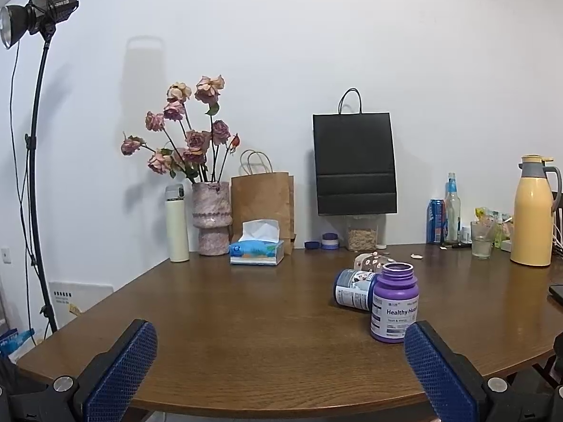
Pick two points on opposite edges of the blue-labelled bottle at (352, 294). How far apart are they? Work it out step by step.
Real size: about 6.3 cm
Edges: (350, 308), (357, 270)
Size in the image = sqrt((357 - 350)^2 + (308 - 270)^2) = 39 px
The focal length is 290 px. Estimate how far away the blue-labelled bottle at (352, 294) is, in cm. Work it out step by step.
Depth = focal length * real size / size in the image = 290 * 6.3 / 39 = 46.8 cm
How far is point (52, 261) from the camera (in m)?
1.067
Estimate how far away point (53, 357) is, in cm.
29.0
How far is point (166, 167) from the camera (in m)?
0.808
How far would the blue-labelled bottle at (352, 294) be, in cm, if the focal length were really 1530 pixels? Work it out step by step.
Depth = focal length * real size / size in the image = 1530 * 6.3 / 39 = 247.2 cm
